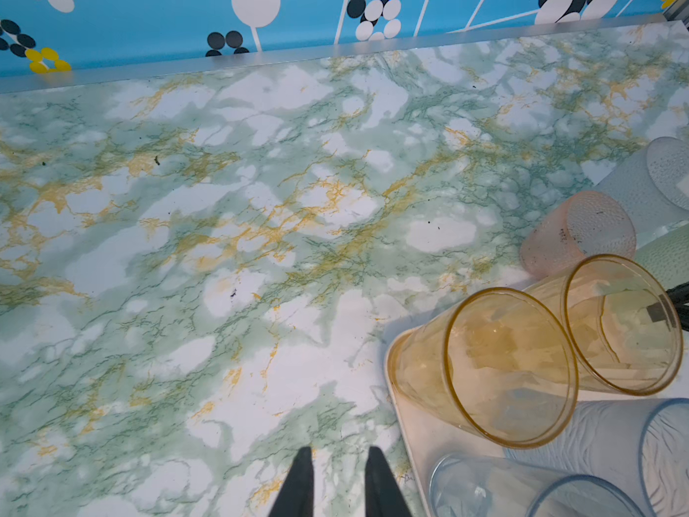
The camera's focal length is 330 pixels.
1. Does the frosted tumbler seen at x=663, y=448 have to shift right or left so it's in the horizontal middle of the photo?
Left
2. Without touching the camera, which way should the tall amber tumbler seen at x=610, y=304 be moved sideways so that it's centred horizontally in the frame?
Left
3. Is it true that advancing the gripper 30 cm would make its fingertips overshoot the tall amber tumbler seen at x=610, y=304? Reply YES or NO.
YES
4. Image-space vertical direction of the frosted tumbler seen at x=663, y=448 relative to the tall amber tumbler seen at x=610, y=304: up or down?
Down
